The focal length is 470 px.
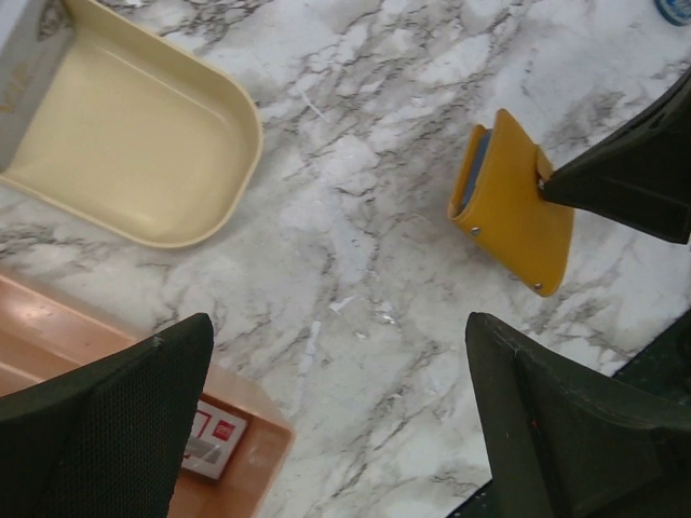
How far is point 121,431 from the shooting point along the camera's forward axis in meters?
0.092

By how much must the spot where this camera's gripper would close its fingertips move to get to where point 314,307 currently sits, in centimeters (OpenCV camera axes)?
(-1.8, 1.1, 16.0)

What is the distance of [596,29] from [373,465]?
405mm

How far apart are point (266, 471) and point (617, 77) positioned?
1.394 feet

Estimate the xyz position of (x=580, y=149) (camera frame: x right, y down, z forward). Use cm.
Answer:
(19.9, -9.3, 38.8)

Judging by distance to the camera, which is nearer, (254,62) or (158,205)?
(158,205)

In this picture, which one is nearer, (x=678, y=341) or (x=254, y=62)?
(x=254, y=62)

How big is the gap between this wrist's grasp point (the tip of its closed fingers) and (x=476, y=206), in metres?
0.135

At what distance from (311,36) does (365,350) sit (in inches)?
8.48

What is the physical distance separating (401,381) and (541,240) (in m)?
0.134

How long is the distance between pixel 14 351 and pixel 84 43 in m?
0.170

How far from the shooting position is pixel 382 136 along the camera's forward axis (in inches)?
12.99

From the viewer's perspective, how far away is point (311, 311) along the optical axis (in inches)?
12.12

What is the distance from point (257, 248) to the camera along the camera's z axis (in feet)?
0.979

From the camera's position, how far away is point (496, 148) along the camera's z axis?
26.5 centimetres

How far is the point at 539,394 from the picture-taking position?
0.091 metres

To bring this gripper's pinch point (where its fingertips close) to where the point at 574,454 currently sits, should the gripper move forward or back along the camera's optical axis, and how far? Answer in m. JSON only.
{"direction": "back", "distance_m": 0.073}

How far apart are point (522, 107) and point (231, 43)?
226mm

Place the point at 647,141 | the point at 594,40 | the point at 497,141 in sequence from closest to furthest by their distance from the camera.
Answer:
the point at 647,141 < the point at 497,141 < the point at 594,40

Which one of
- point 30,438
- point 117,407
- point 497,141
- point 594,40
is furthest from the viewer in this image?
point 594,40

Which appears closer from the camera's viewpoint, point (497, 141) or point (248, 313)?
point (497, 141)

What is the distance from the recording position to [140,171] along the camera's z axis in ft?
0.906

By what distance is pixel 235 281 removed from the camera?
293 mm

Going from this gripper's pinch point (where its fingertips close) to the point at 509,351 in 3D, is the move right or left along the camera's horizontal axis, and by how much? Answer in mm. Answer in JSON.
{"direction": "right", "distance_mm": 41}

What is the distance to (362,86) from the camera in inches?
12.86

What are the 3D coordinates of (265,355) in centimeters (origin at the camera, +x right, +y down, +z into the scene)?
(-5.1, 6.1, 29.7)

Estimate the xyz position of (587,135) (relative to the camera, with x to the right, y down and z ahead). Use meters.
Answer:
(0.207, -0.106, 0.392)
